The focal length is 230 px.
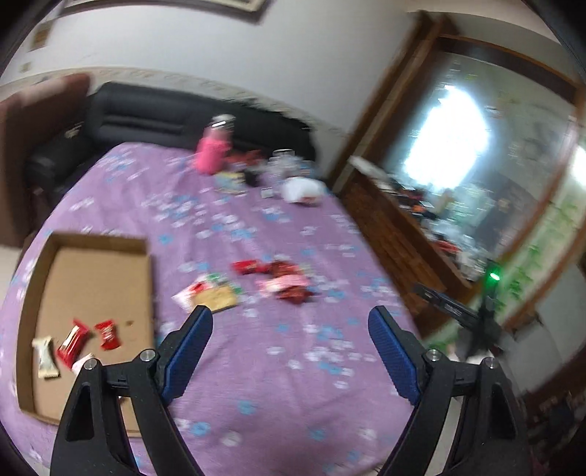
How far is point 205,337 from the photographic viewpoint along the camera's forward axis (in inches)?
3.91

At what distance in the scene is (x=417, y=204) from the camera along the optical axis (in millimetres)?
1152

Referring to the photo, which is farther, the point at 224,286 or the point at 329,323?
the point at 329,323

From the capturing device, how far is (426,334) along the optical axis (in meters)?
0.97

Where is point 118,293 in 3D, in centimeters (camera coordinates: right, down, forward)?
(-26.7, 7.3, 26.9)

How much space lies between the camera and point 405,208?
1.17m

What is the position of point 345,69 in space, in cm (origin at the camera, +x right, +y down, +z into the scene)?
(46.0, -150.0, 143.1)

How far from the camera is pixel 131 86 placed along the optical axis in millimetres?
969

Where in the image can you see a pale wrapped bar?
(45, 357)

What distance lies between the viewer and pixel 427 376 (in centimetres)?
6.0

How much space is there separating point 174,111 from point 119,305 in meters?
1.43

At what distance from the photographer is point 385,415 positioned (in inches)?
11.89

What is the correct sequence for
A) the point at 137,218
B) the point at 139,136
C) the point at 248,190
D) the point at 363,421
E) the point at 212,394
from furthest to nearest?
the point at 139,136 → the point at 248,190 → the point at 137,218 → the point at 363,421 → the point at 212,394

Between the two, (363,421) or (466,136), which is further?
(466,136)

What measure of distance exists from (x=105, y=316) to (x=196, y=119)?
1.42 m

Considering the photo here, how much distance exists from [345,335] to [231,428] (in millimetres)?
289

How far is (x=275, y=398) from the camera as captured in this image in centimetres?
27.2

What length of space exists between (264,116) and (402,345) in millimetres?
1725

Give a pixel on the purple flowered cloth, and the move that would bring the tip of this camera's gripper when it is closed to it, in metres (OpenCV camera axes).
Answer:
(278, 366), offset (-0.019, 0.154, 0.185)
